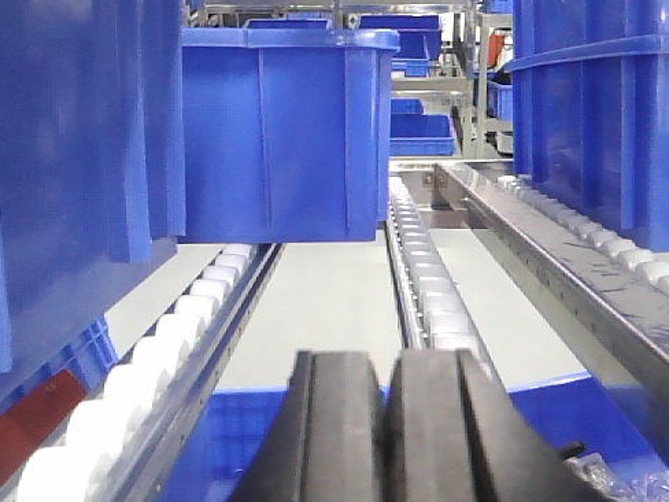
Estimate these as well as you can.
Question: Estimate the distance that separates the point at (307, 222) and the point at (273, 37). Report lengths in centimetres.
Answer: It's about 15.0 cm.

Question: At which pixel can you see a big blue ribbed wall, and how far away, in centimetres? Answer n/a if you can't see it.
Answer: (32, 152), 27.6 cm

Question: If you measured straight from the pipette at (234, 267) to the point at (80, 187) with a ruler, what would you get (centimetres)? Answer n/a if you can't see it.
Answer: n/a

